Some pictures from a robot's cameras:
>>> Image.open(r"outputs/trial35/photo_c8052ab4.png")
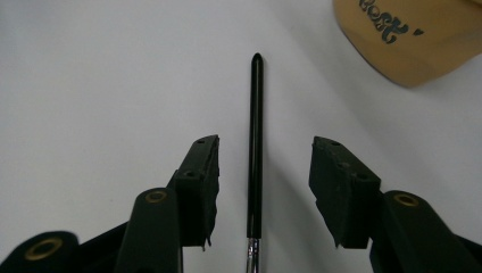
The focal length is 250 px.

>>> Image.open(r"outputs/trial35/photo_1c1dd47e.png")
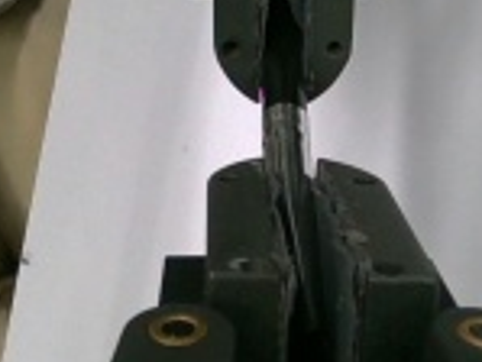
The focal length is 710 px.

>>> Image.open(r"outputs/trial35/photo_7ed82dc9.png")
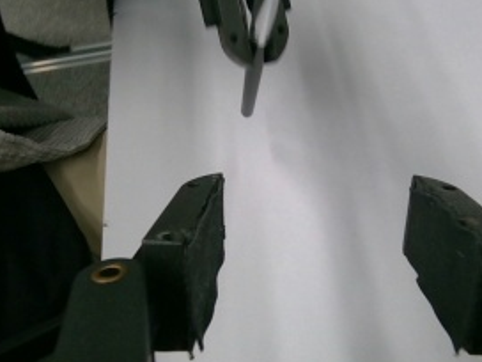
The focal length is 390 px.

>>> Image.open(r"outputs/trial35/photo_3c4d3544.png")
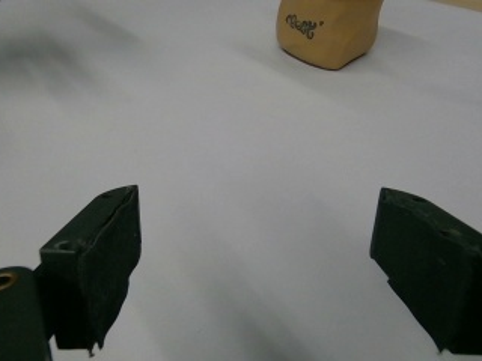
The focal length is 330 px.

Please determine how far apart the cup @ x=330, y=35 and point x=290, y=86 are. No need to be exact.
About 5 centimeters.
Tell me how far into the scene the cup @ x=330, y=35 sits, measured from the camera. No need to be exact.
About 26 centimeters.
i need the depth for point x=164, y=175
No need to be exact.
About 21 centimeters.
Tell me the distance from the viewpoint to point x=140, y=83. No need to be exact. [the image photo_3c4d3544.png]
About 29 centimeters.
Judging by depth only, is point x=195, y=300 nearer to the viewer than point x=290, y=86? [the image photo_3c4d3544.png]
Yes.
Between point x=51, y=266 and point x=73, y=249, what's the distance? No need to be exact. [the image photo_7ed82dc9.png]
About 2 centimeters.
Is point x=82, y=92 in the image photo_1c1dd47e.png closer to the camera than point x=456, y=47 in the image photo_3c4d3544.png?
Yes.
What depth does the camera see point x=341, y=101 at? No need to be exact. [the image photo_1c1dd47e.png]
About 22 centimeters.
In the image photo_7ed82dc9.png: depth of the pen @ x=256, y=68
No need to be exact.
About 16 centimeters.
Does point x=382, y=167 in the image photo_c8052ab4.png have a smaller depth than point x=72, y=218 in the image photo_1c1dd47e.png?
Yes.
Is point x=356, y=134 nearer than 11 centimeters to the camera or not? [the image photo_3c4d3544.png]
No.
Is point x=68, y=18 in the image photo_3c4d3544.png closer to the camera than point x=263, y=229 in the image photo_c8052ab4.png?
No.
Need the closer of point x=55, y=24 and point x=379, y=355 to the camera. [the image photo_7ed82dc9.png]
Point x=379, y=355.
